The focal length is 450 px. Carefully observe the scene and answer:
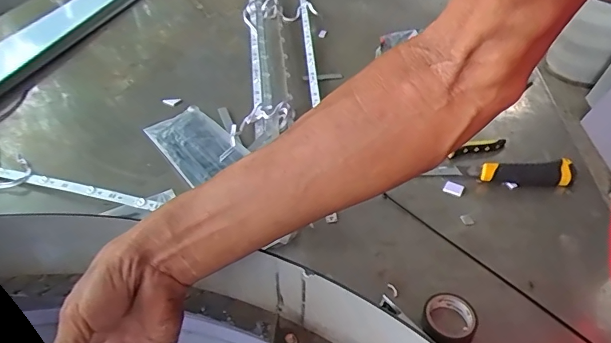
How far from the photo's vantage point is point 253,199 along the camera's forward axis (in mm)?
311

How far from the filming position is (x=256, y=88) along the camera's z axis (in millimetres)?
820

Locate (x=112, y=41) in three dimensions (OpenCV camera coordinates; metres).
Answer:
(-0.432, -0.291, 1.009)

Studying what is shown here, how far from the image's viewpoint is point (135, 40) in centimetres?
99.8

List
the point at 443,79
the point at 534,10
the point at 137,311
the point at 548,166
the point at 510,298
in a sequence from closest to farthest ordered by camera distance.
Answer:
the point at 534,10 → the point at 443,79 → the point at 137,311 → the point at 510,298 → the point at 548,166

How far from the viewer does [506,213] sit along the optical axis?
0.590 m

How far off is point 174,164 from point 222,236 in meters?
0.360

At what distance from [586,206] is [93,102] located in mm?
781

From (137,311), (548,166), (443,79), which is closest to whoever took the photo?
(443,79)

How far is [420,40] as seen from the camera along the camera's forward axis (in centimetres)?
29.8

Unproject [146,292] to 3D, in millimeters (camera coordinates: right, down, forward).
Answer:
(-110, 84, 314)

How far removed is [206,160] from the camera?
640 millimetres

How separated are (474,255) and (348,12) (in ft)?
2.602

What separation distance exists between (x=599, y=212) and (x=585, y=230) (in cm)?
4.8

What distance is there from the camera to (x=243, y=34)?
40.02 inches

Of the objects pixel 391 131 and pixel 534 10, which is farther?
pixel 391 131

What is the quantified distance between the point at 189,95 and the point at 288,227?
0.575 meters

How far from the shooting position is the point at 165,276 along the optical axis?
31.4cm

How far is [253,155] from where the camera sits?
12.58 inches

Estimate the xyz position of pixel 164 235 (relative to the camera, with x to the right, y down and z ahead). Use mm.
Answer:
(-98, 44, 314)

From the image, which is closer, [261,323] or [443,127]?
[443,127]

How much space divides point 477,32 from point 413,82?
0.160 feet

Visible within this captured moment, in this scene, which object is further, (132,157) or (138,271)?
(132,157)
